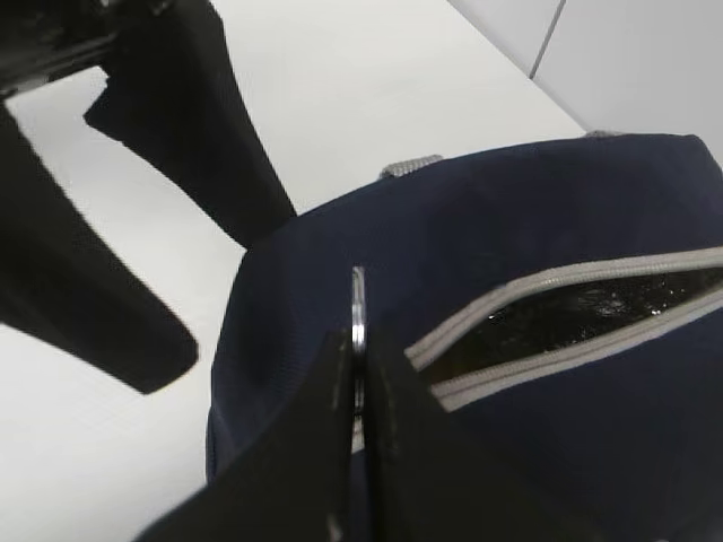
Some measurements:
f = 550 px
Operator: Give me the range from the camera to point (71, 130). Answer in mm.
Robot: 492 mm
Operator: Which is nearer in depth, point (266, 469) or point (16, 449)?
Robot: point (266, 469)
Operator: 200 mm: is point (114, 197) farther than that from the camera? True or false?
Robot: true
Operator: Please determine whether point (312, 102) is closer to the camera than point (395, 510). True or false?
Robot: false
